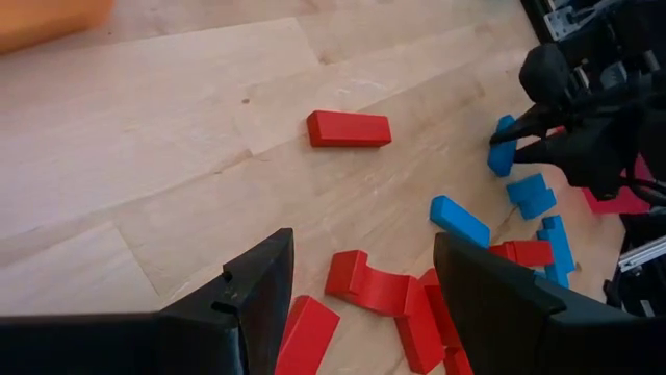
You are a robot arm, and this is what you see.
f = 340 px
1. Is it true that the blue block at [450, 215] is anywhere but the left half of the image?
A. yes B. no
A.
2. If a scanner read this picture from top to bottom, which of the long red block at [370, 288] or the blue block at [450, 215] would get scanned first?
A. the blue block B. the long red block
A.
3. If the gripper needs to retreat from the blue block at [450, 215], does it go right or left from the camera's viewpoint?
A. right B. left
B.
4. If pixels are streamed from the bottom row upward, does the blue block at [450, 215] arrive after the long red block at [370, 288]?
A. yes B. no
A.
